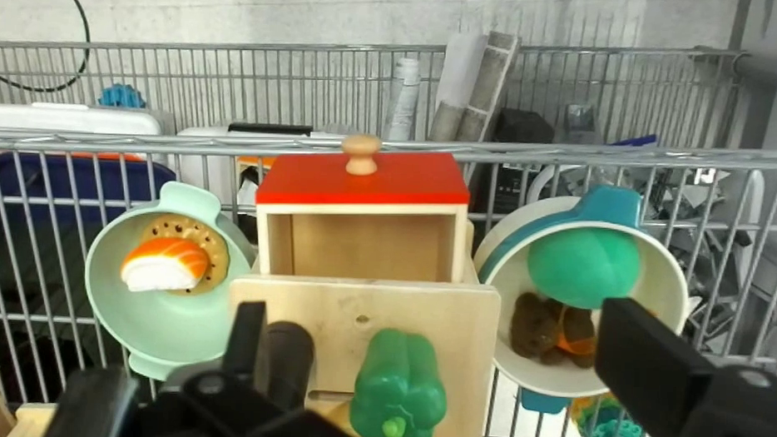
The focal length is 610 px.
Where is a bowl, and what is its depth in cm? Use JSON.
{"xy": [173, 327], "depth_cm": 45.4}
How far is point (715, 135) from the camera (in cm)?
100.4
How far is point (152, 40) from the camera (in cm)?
110.0
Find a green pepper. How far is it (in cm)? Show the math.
Pixel: (398, 392)
Opposite edges: (356, 379), (445, 402)
Size in pixels = √((445 − 356)² + (402 − 379)²) = 92 px
Actual size ≈ 4.4 cm
Distance from the camera = focal length × actual size / size in pixels = 610 × 4.4 / 92 = 29.2 cm
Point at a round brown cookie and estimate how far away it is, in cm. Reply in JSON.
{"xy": [170, 225], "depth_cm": 43.1}
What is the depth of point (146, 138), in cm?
44.2
